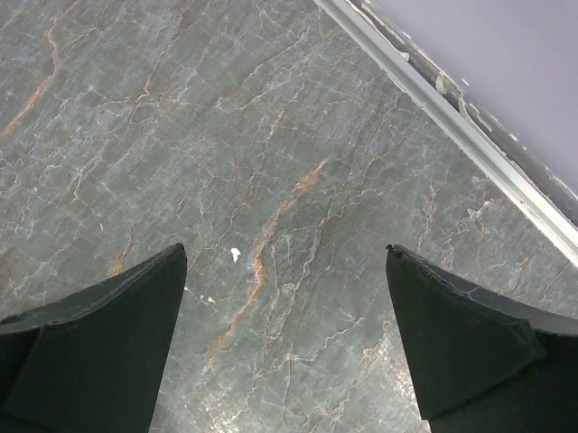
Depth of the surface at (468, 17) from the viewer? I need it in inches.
10.7 in
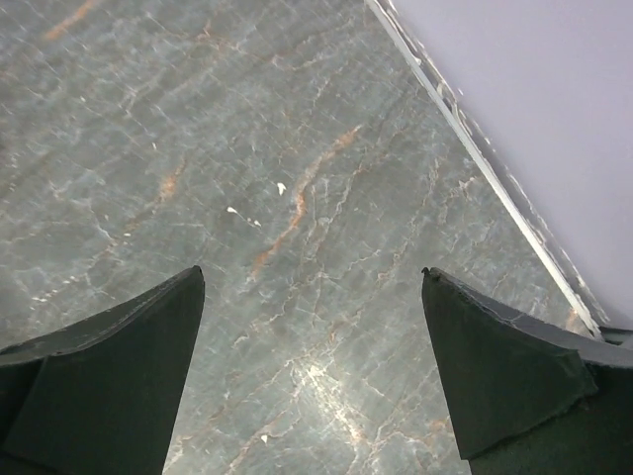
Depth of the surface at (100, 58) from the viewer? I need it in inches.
13.1 in
